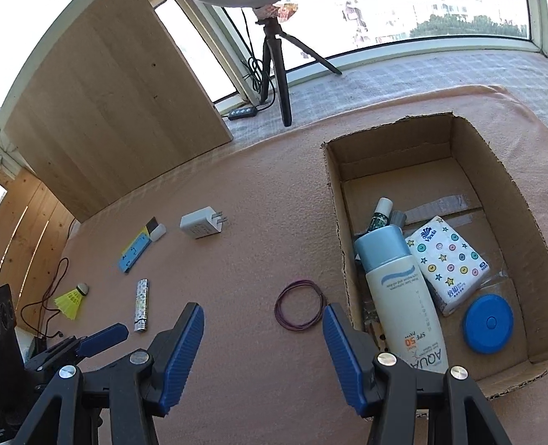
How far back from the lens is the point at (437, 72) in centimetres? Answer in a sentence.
Looking through the camera, the point at (437, 72) is about 37 centimetres away.
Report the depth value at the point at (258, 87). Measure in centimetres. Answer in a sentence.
The depth of the point at (258, 87) is 48 centimetres.
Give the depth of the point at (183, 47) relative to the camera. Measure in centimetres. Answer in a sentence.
The z-distance from the camera to the point at (183, 47) is 43 centimetres.
